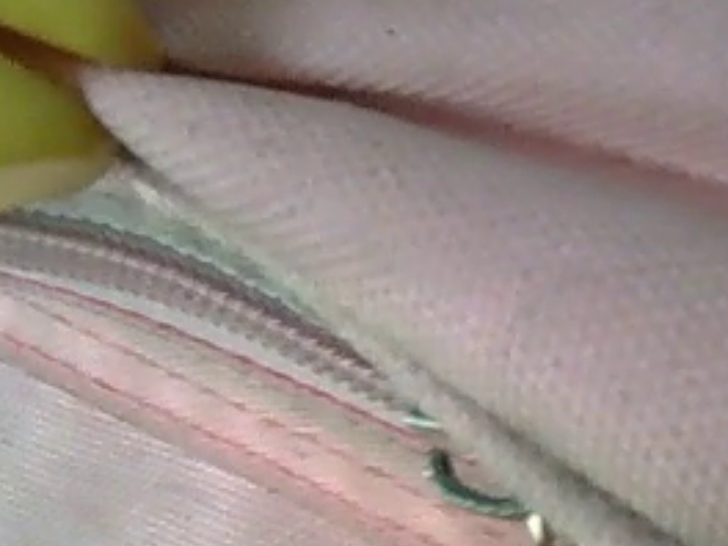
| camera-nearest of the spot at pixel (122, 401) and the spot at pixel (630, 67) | The spot at pixel (630, 67). |
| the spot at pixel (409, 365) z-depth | 7 cm. |
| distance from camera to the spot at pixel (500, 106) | 7 cm. |
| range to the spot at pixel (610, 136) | 7 cm. |
